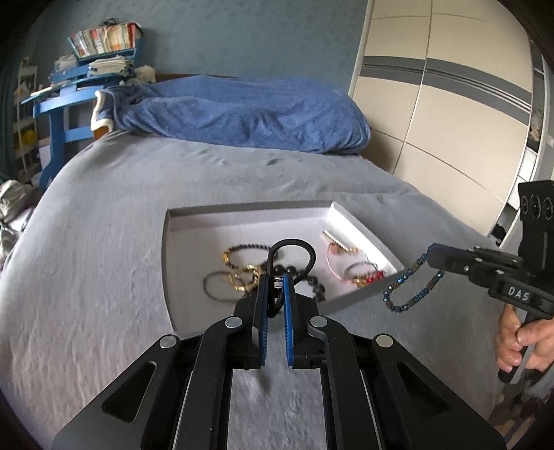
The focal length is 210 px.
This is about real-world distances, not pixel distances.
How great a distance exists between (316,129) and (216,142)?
473 mm

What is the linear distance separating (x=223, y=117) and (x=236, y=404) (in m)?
0.96

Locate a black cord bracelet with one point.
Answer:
(298, 246)

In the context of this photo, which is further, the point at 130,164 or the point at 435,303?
the point at 130,164

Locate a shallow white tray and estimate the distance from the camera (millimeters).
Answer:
(249,211), 327 millimeters

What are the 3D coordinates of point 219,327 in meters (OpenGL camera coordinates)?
(-0.022, -0.038, -0.074)

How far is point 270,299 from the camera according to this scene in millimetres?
112

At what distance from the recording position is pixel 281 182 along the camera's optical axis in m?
0.53

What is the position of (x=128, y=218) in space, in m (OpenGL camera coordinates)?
(-0.241, 0.017, -0.286)

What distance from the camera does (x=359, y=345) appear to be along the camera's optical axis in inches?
2.78

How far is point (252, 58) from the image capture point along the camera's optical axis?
1.30 metres

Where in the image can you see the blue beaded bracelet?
(408,287)

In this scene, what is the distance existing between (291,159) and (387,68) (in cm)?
155.0

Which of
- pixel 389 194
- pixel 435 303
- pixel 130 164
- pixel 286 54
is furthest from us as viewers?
pixel 286 54

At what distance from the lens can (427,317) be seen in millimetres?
226

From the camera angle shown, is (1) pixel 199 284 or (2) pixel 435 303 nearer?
(1) pixel 199 284

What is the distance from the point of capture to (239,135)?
0.86 meters

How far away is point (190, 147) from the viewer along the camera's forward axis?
0.67 metres

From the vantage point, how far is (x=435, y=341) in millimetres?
192

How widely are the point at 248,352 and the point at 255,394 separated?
115 millimetres

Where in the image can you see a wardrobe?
[449,104]

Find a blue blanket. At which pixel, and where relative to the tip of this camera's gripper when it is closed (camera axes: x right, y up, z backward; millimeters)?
(242, 110), offset (-156, 573, -722)
